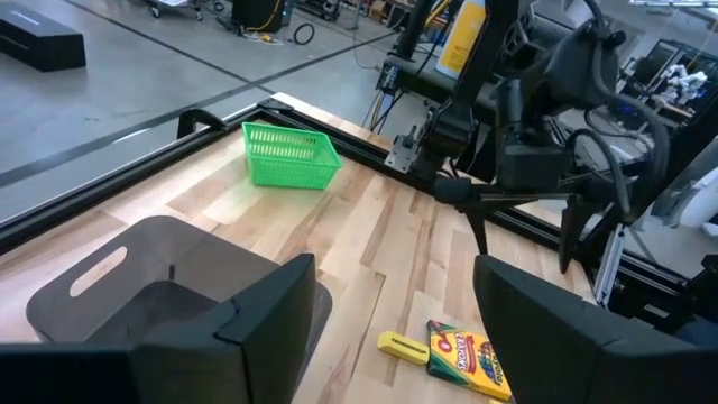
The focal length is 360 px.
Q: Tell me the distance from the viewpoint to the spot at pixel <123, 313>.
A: Approximately 34.2 centimetres.
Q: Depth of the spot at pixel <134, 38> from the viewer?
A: Depth: 312.2 centimetres.
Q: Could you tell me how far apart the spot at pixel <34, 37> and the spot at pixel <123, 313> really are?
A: It comes to 274.8 centimetres.
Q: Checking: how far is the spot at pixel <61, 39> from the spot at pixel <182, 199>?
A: 261.2 centimetres or so.
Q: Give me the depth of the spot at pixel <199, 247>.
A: 35.7 centimetres.
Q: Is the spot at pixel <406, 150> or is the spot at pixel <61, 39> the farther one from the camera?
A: The spot at pixel <61, 39> sits farther back.
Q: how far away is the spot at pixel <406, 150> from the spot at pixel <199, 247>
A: Estimated: 53.1 centimetres.
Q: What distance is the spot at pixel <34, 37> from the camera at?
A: It's 215.9 centimetres away.
